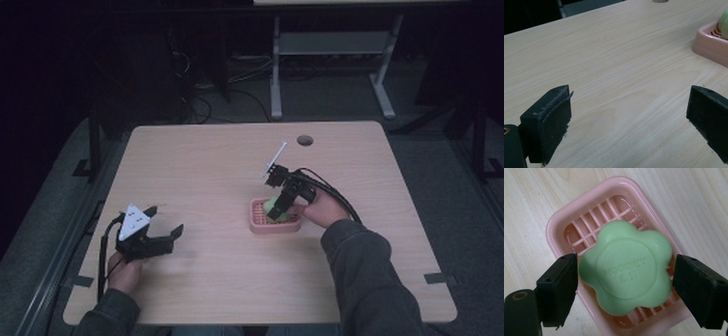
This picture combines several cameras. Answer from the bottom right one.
1. Let's figure out how wide the pale green flower-shaped soap bar @ x=627, y=266 is. In m, please.
around 0.055 m
2. checking depth order, the pale green flower-shaped soap bar @ x=627, y=266 or the pink slatted plastic soap dish @ x=564, y=227 nearer the camera?
the pale green flower-shaped soap bar
